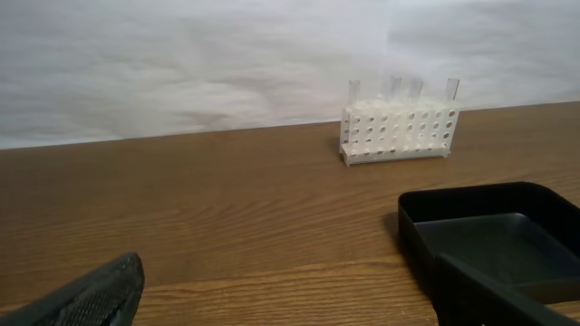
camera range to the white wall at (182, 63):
55.2 centimeters
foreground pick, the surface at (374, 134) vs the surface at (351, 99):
the surface at (374, 134)
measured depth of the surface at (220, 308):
27.4 centimeters
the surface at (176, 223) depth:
38.1 centimeters
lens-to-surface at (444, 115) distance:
45.9 centimeters
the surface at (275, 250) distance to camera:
33.3 centimeters
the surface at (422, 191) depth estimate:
34.4 centimeters
